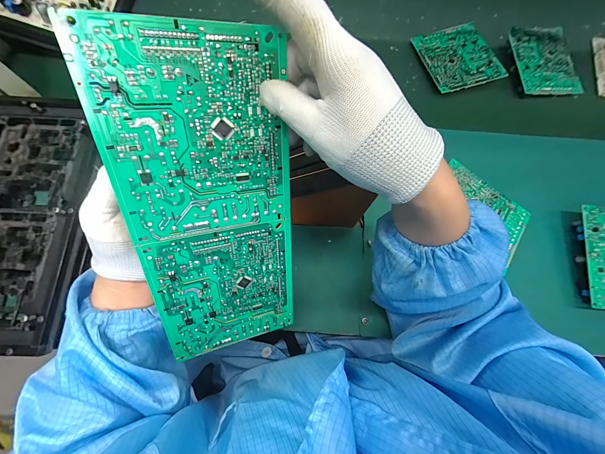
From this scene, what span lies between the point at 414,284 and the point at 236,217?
16.7 cm

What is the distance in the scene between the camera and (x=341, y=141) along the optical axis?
0.507ft

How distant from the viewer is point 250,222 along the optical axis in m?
0.232

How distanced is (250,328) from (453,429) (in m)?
0.202

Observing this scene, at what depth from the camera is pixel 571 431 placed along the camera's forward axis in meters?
0.156

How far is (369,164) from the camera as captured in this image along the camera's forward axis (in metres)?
0.157

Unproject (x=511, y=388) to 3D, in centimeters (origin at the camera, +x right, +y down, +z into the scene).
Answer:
(16.8, 13.0, 20.6)

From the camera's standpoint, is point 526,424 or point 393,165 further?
point 526,424

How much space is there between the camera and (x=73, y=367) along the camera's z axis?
0.684ft

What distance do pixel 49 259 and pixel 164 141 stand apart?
0.292 metres

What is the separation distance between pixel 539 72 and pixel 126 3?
2.571 feet

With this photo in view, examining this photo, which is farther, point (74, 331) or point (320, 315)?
point (320, 315)

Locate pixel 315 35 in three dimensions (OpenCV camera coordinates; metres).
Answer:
(0.007, -0.106, 0.142)

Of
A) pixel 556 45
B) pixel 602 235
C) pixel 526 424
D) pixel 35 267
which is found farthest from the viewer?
pixel 556 45

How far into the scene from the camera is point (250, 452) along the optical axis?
19.1 centimetres

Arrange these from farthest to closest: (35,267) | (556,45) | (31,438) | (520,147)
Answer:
(520,147), (556,45), (35,267), (31,438)

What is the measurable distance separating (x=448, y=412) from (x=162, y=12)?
0.764 m

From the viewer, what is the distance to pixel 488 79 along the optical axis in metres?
0.448

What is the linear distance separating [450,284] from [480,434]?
0.105 metres

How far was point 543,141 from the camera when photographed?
571 mm

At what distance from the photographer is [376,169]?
0.158m

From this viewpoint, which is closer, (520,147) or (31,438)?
(31,438)

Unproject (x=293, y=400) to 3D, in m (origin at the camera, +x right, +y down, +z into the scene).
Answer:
(-0.009, 0.167, 0.246)
